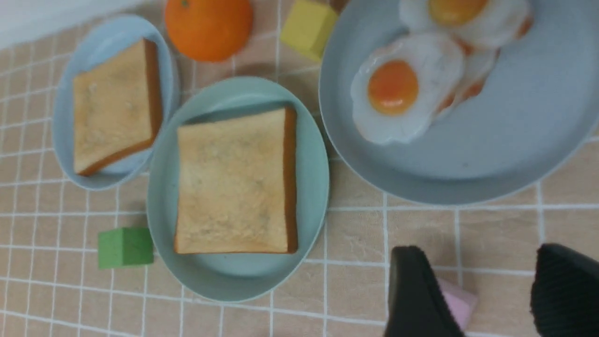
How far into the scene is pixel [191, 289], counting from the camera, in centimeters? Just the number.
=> 35.4
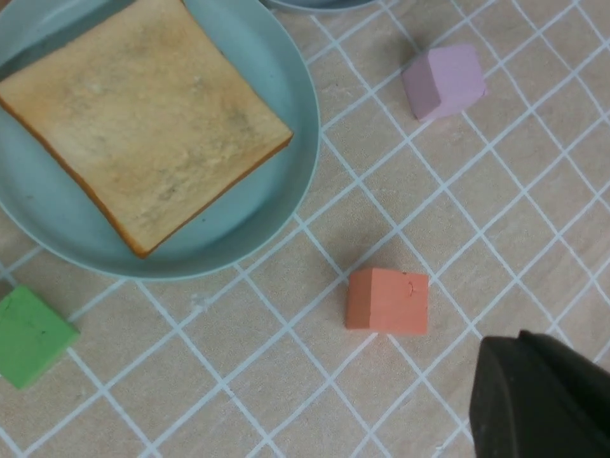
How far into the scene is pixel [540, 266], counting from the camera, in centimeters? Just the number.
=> 39.5
